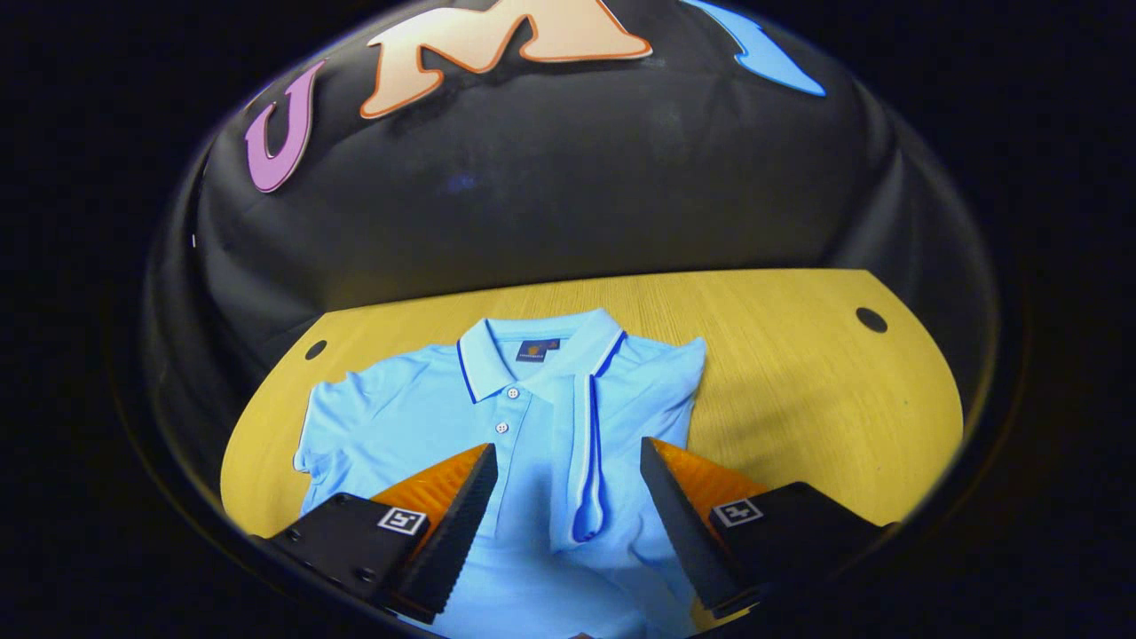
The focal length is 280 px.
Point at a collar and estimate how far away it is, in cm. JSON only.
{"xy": [589, 331], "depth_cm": 26.9}
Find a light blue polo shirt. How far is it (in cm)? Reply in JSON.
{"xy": [554, 387], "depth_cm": 22.4}
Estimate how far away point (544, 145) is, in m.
0.241
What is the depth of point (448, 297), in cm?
39.7
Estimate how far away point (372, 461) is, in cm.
17.3
